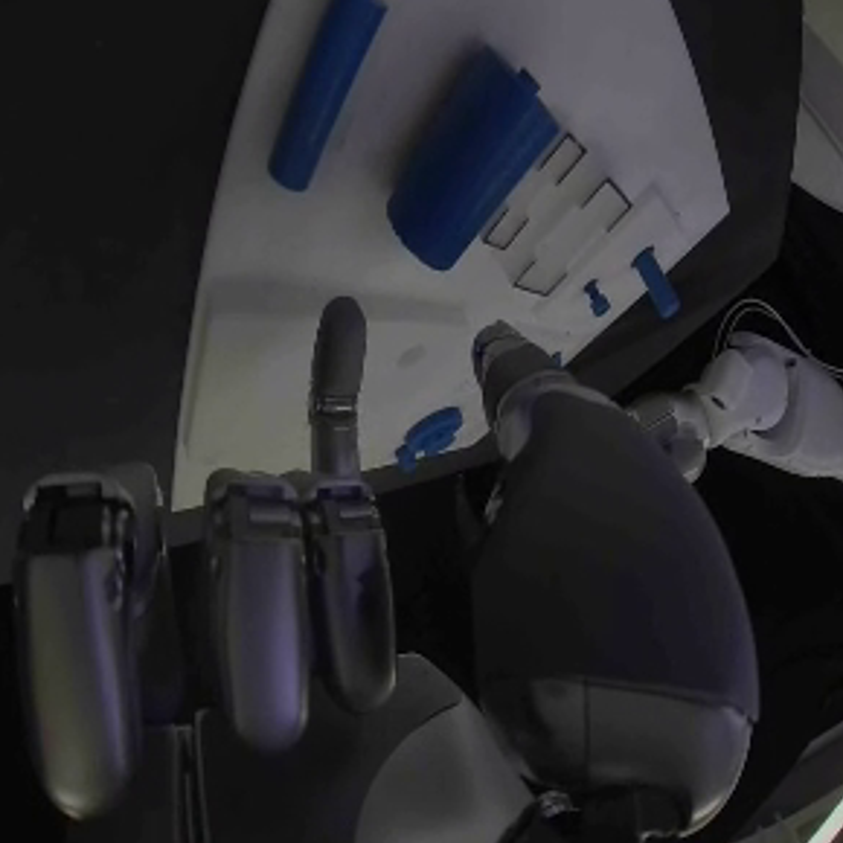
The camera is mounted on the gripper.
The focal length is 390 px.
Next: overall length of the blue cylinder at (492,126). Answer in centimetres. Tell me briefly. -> Judging from the image, the blue cylinder at (492,126) is about 6.1 centimetres long.
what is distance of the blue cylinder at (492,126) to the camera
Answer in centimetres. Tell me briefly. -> The blue cylinder at (492,126) has a depth from the camera of 10.0 centimetres.
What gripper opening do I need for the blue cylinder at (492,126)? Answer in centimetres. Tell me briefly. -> To grasp the blue cylinder at (492,126), the gripper must open about 3.0 centimetres.
